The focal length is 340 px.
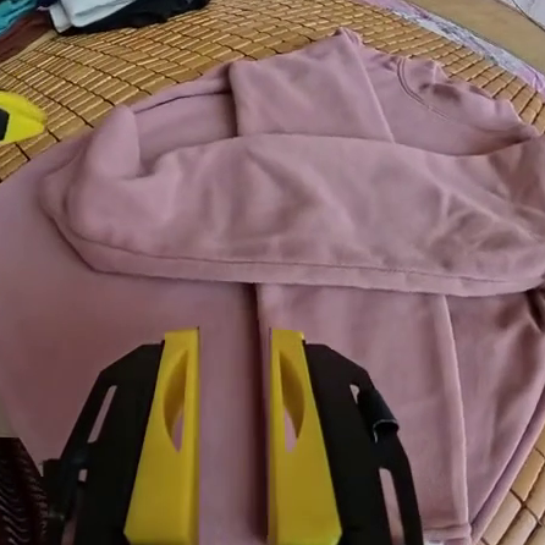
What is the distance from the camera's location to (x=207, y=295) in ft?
0.821

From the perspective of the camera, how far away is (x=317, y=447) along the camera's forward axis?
7.1 centimetres

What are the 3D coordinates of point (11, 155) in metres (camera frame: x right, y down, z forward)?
(-0.330, -0.167, 0.356)

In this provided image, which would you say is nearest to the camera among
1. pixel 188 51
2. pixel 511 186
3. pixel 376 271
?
pixel 376 271

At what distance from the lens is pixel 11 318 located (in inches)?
9.65

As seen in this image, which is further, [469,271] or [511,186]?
[511,186]

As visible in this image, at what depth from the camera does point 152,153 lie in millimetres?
332

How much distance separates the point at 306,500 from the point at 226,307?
19.3 cm

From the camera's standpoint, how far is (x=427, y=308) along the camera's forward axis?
246mm

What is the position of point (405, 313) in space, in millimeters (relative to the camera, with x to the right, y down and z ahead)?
(99, 28, 244)

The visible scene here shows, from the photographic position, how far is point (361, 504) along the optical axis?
5.8 cm

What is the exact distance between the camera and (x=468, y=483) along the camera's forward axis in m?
0.188

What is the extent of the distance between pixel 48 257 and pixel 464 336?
1.194 ft

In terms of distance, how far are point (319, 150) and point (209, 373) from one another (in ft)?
0.738

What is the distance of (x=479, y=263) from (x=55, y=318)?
1.149 ft

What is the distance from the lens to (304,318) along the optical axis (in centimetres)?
23.6

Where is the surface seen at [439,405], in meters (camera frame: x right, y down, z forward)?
(0.118, 0.087, 0.212)

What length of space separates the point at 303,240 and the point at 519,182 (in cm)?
27.7

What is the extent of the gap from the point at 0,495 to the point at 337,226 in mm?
471

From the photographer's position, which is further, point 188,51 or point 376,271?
point 188,51

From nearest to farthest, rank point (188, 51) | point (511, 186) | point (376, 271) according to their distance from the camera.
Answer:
1. point (376, 271)
2. point (511, 186)
3. point (188, 51)

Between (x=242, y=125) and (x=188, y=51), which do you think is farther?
(x=188, y=51)

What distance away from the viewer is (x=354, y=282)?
0.810 feet
